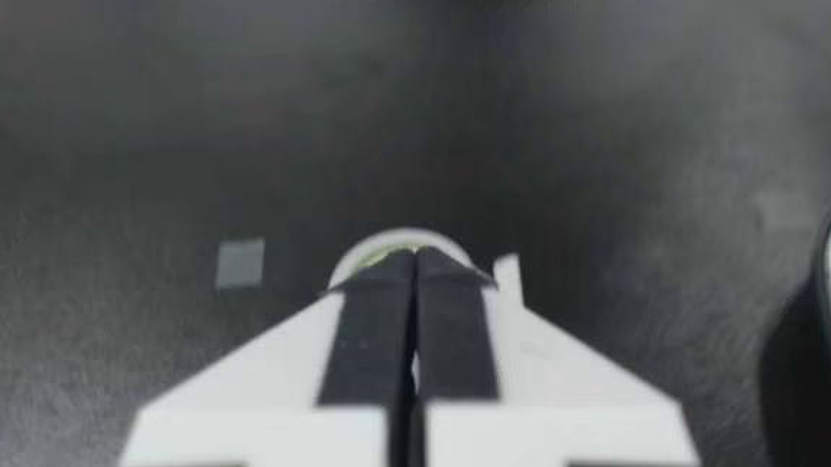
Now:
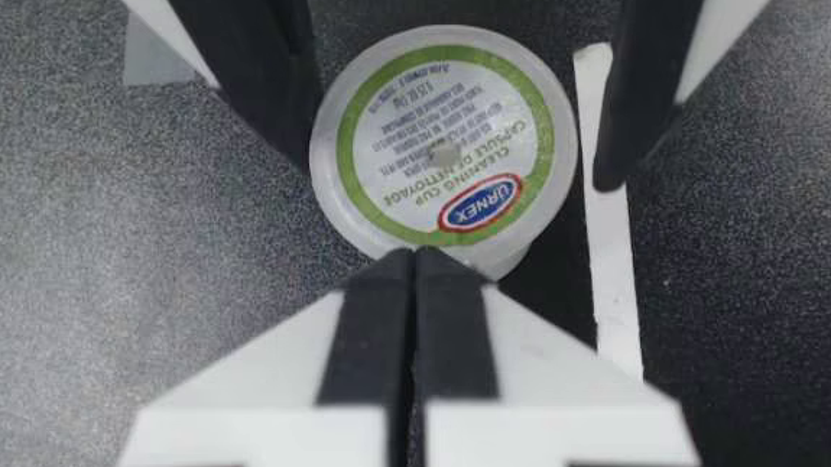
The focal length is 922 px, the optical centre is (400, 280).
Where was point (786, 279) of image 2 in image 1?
hidden
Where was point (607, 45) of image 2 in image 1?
[516, 254]
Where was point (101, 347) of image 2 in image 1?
hidden
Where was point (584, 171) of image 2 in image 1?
hidden
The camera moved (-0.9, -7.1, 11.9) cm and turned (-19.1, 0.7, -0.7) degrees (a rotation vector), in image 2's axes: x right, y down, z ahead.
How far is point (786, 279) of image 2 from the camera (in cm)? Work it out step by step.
Match in image 1: hidden, so can't triangulate
Depth ≈ 20.0 cm
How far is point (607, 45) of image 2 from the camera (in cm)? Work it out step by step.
Match in image 1: (516, 254)
Lens distortion: small
Without the rotation = (516, 254) rotated by (19.1, -0.7, 0.7) degrees = (514, -67)
Parallax in y = -67 - 45 = -112 px
Pixels from centre = -67 - 280 = -347 px
Depth = (focal length · move down - pixels from centre · move ahead) / parallax = (922 · (-7.1) - (-347) · 11.9) / (-112) = (-6546.2 - (-4129.3)) / (-112) = -2416.9 / (-112) = 21.6 cm
